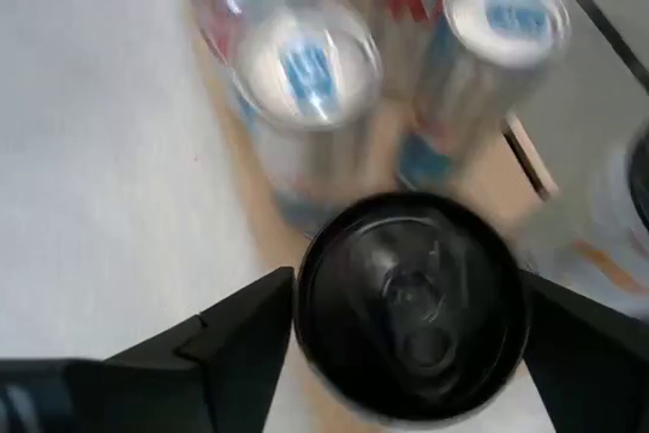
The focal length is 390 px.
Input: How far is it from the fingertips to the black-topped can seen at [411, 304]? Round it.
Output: Close to 2 cm.
